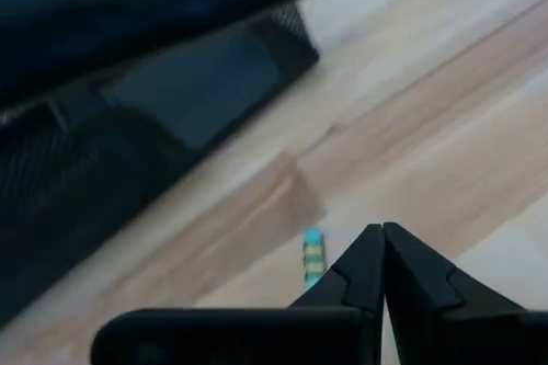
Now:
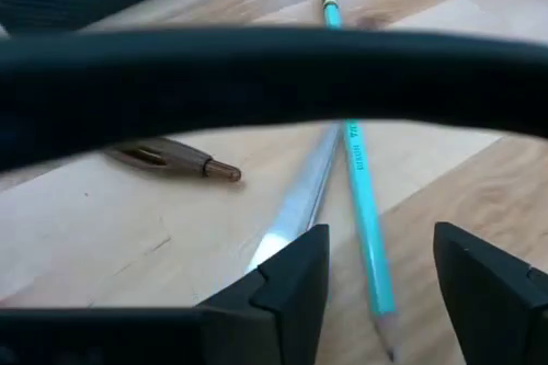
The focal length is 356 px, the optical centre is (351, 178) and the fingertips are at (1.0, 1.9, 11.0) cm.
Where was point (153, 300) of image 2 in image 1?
out of view
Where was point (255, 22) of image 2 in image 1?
[216, 294]
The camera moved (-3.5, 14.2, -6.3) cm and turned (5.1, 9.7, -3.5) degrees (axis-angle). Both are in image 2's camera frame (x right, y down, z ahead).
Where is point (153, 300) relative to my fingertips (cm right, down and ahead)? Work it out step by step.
Same point in image 1: out of view, so can't triangulate
Depth ≈ 11.5 cm
Right of the camera = (x − centre x) × depth ÷ focal length = (153 − 351) × 11.5 ÷ 356 = -6.4 cm
Down from the camera = (y − centre y) × depth ÷ focal length = (300 − 178) × 11.5 ÷ 356 = 3.9 cm
Offset = (right, down, depth) − fingertips = (-6.4, 3.9, 11.5) − (1.0, 1.9, 11.0) = (-7.4, 2.0, 0.5) cm
Between the fingers? no
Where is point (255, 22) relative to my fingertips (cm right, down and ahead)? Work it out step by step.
Same point in image 1: (216, 294)
Lens distortion: small
Without the rotation = (216, 294) rotated by (-5.1, -9.7, 3.5) degrees = (126, 331)
Disparity in y = 331 − 22 = 309 px
Pixels from centre = 331 − 178 = 153 px
Depth = (focal length × move down − pixels from centre × move ahead) ÷ disparity = (356 × 14.2 − 153 × (-6.3)) ÷ 309 = (5055.2 − (-963.9)) ÷ 309 = 6019.1 ÷ 309 = 19.5 cm
Right of the camera = (x − centre x) × depth ÷ focal length = (255 − 351) × 19.5 ÷ 356 = -5.3 cm
Down from the camera = (y − centre y) × depth ÷ focal length = (22 − 178) × 19.5 ÷ 356 = -8.5 cm
Offset = (right, down, depth) − fingertips = (-5.3, -8.5, 19.5) − (1.0, 1.9, 11.0) = (-6.3, -10.4, 8.5) cm
Between the fingers? no
